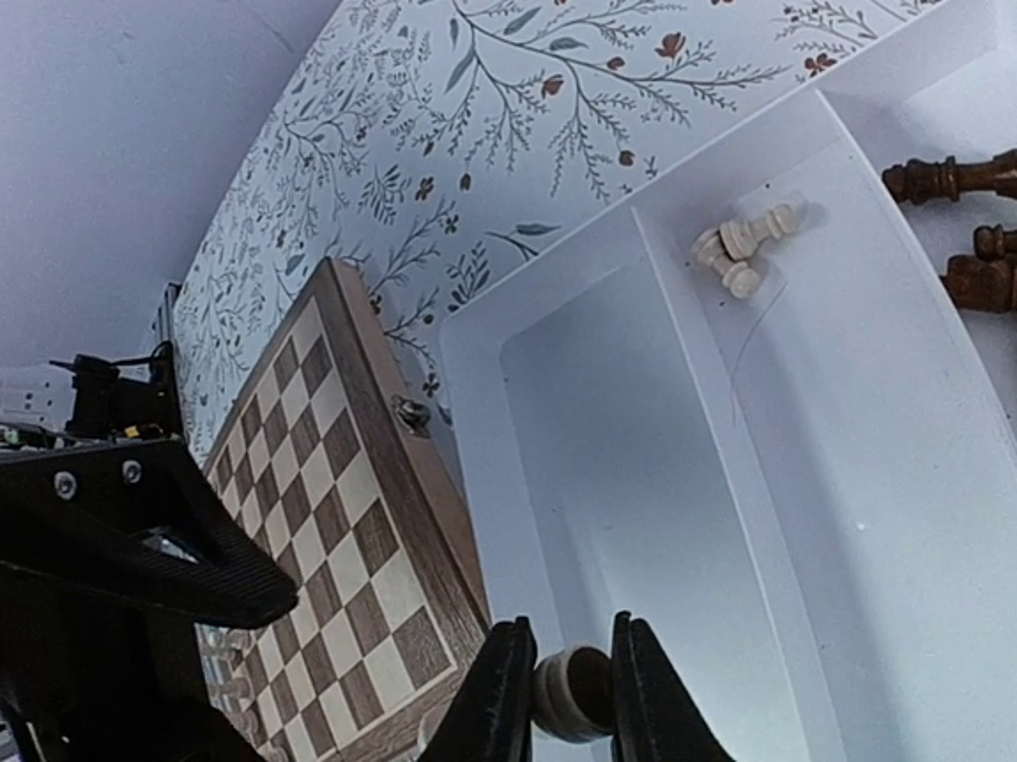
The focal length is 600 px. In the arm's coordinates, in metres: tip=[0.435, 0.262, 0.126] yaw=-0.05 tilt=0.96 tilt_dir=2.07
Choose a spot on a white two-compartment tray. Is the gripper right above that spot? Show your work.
White two-compartment tray: at (796, 476)
Spot straight below the gripper: (569, 643)
Gap right in the picture ≈ 0.009 m
Gap up in the picture ≈ 0.035 m
Picture right, in the arm's axes = (cos(yaw), sin(yaw)) = (cos(-0.05), sin(-0.05)) = (0.999, -0.050)
Picture up, in the arm's axes = (-sin(yaw), cos(yaw)) = (0.050, 0.999)
Move = gap right · picture right + gap up · picture up = 0.009 · (0.999, -0.050) + 0.035 · (0.050, 0.999) = (0.011, 0.035) m
Goal = tip + move = (0.435, 0.262) + (0.011, 0.035) = (0.446, 0.297) m
Length of the move = √(0.011² + 0.035²) = 0.037 m
Lined up (within 0.02 m)? 0.037 ≥ 0.02, so no
